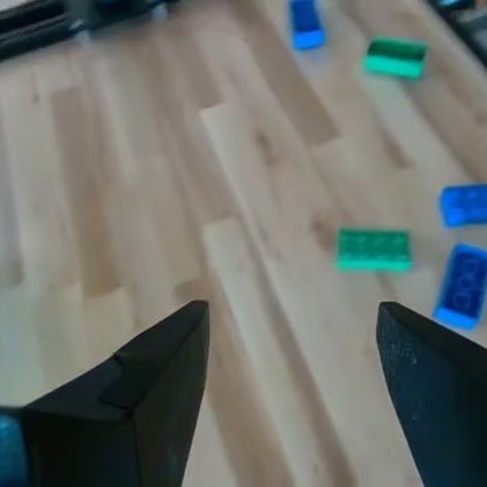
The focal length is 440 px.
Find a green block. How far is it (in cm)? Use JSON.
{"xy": [371, 249], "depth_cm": 38.6}
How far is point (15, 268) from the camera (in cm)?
43.5
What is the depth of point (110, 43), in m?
0.568
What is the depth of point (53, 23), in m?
0.575
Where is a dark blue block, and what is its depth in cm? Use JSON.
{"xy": [307, 33], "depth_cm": 50.8}
